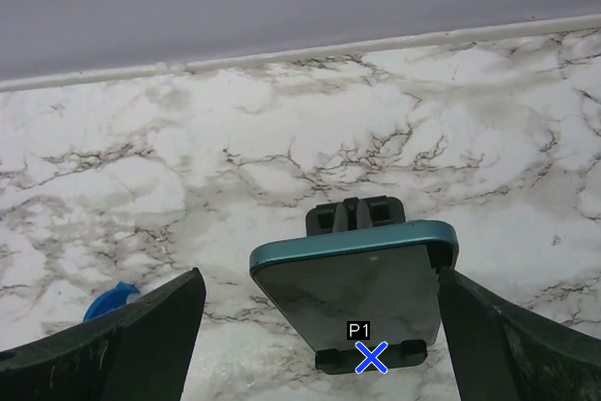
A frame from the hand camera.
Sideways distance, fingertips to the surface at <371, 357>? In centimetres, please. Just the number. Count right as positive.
2.8
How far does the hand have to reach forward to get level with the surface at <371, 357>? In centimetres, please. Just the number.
2.0
